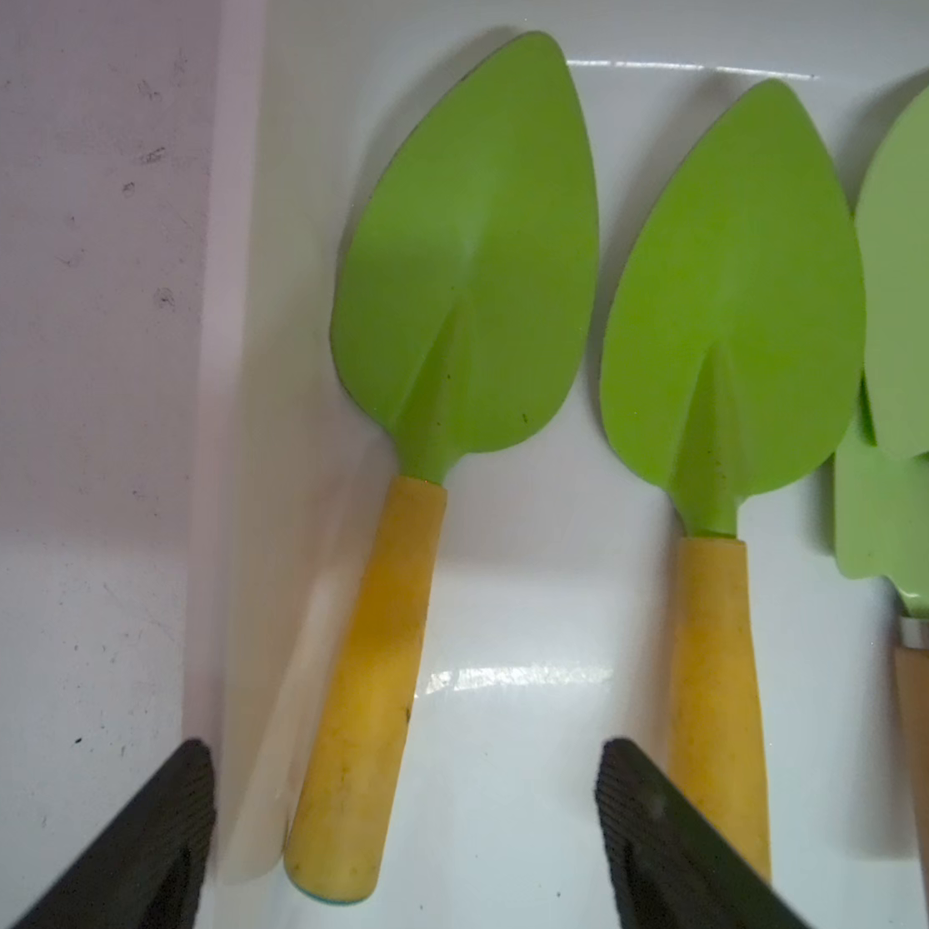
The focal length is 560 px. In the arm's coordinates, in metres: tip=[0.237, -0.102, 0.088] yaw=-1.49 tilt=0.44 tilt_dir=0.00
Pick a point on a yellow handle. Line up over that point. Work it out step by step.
Yellow handle: pixel (347, 791)
Going straight down, the gripper lands at: (396, 669)
Error right in the picture ≈ -0.012 m
Error up in the picture ≈ -0.026 m
Picture right, in the arm's axes = (cos(yaw), sin(yaw)) = (cos(-1.49), sin(-1.49)) = (0.081, -0.997)
Picture up, in the arm's axes = (-sin(yaw), cos(yaw)) = (0.997, 0.081)
Move = error right * picture right + error up * picture up = -0.012 * (0.081, -0.997) + (-0.026) * (0.997, 0.081) = (-0.027, 0.010) m
New position = tip + move = (0.237, -0.102) + (-0.027, 0.010) = (0.210, -0.092) m
Length of the move = sqrt((-0.027)^2 + 0.010^2) = 0.029 m
Lined up before moving (within 0.02 m)? 0.029 >= 0.02, so no
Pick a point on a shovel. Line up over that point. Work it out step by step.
Shovel: pixel (464, 295)
Going straight down, the gripper lands at: (396, 669)
Error right in the picture ≈ 0.019 m
Error up in the picture ≈ 0.091 m
Picture right, in the arm's axes = (cos(yaw), sin(yaw)) = (cos(-1.49), sin(-1.49)) = (0.081, -0.997)
Picture up, in the arm's axes = (-sin(yaw), cos(yaw)) = (0.997, 0.081)
Move = error right * picture right + error up * picture up = 0.019 * (0.081, -0.997) + 0.091 * (0.997, 0.081) = (0.092, -0.012) m
New position = tip + move = (0.237, -0.102) + (0.092, -0.012) = (0.329, -0.114) m
Length of the move = sqrt(0.092^2 + (-0.012)^2) = 0.093 m
Lined up before moving (within 0.02 m)? 0.093 >= 0.02, so no
